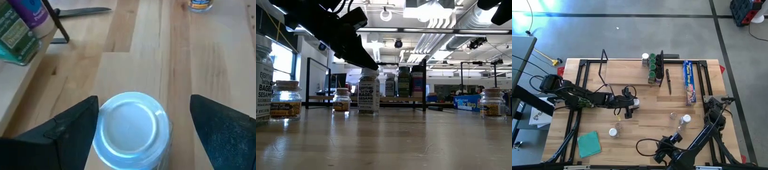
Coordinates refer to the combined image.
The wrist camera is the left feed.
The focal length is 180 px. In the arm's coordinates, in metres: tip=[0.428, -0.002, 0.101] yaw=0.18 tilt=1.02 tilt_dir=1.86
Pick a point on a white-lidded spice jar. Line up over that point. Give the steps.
White-lidded spice jar: pixel (130, 128)
Where the gripper would land: (142, 103)
Gap right in the image ~ -0.007 m
Gap up in the image ~ -0.017 m
Image right, in the arm's axes = (cos(yaw), sin(yaw)) = (cos(0.18), sin(0.18)) = (0.984, 0.179)
Image up, in the arm's axes = (-sin(yaw), cos(yaw)) = (-0.179, 0.984)
Move = gap right * image right + gap up * image up = -0.007 * (0.984, 0.179) + (-0.017) * (-0.179, 0.984) = (-0.004, -0.018) m
Target = tip + move = (0.428, -0.002) + (-0.004, -0.018) = (0.424, -0.020) m
Distance to move = sqrt((-0.004)**2 + (-0.018)**2) = 0.018 m
Lined up before the move (within 0.02 m)? 0.018 < 0.02, so yes
